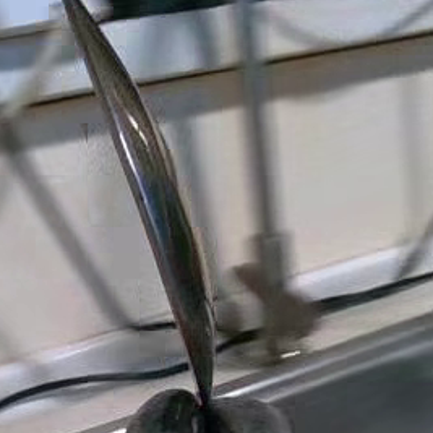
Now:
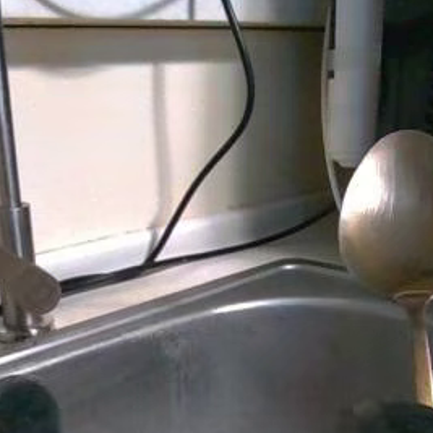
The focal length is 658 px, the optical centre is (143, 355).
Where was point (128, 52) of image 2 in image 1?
[379, 69]
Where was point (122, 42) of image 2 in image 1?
[372, 60]
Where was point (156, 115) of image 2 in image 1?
[408, 129]
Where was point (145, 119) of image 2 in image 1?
[396, 133]
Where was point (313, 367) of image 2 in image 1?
out of view
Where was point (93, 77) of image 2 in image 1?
[343, 99]
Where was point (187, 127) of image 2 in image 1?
out of view
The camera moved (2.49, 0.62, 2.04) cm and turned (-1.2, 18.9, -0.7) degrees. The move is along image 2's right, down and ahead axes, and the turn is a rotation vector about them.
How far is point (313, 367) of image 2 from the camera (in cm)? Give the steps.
In image 1: out of view, so can't triangulate
Depth ~ 53.4 cm
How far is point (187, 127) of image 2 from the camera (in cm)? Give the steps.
In image 1: out of view, so can't triangulate
Depth ~ 59.7 cm
